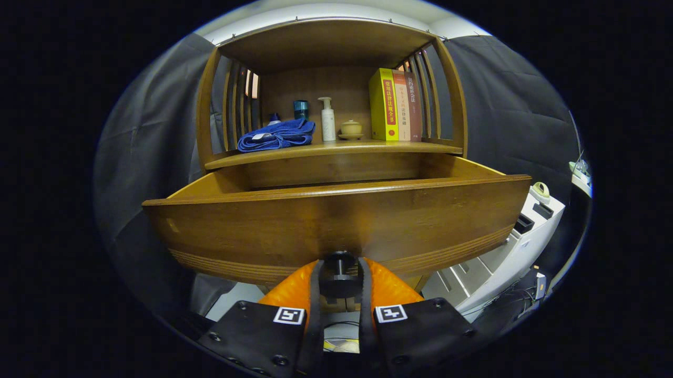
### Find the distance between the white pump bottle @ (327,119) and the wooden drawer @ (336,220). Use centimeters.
about 52.2cm

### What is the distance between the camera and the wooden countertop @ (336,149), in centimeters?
about 28.6cm

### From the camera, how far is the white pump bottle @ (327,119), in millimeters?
about 541mm

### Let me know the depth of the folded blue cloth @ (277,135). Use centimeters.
about 36.0cm

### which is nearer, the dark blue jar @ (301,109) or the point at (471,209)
the point at (471,209)

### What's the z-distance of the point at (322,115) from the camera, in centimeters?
about 54.3cm

